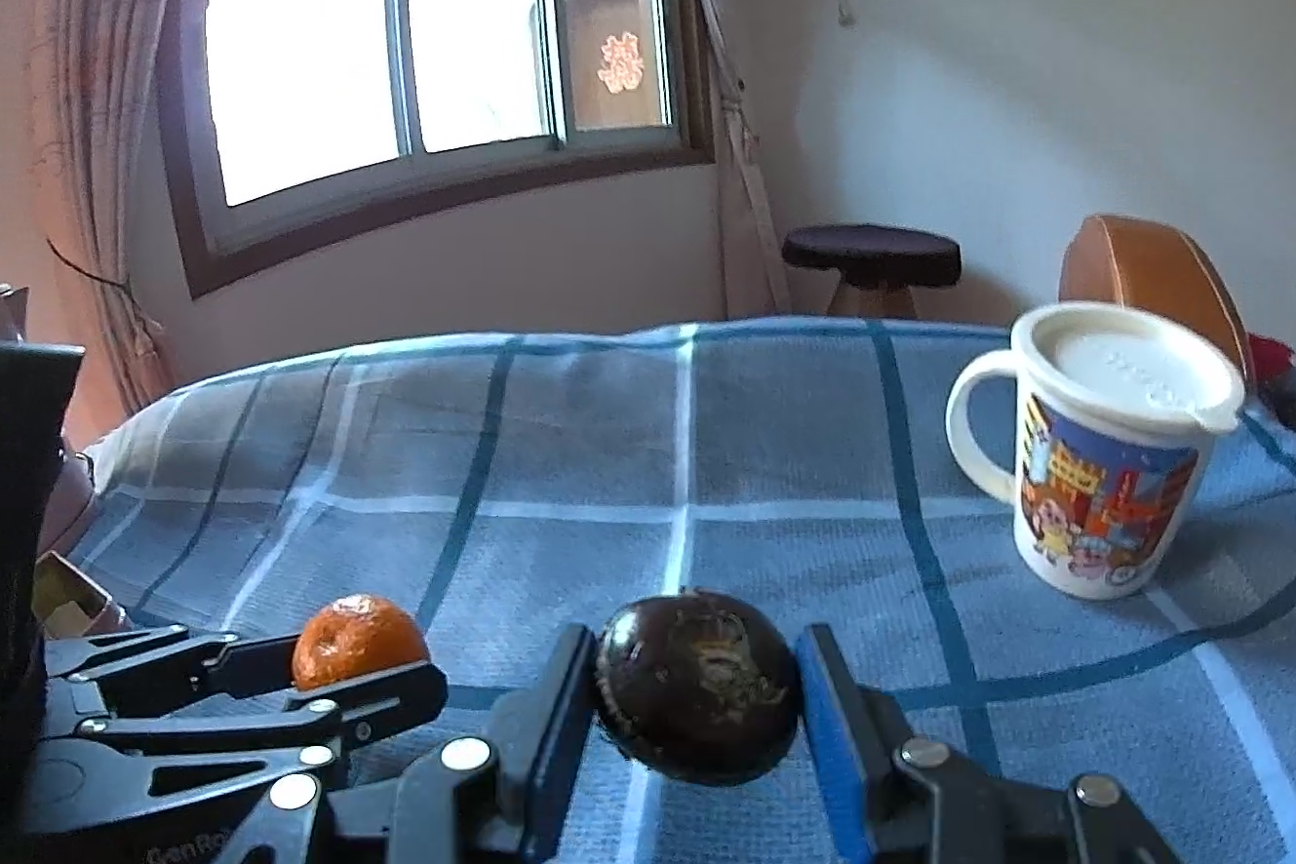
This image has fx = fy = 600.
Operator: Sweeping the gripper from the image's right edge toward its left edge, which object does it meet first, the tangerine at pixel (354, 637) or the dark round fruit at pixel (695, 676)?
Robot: the dark round fruit
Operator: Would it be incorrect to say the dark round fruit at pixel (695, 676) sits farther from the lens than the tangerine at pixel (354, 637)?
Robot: yes
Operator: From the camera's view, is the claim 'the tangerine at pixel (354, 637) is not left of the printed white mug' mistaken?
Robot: yes
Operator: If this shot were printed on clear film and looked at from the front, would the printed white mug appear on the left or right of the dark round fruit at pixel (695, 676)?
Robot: right
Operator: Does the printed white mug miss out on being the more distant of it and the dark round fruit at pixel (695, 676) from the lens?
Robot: no
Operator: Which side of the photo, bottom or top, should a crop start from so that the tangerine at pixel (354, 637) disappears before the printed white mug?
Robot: bottom
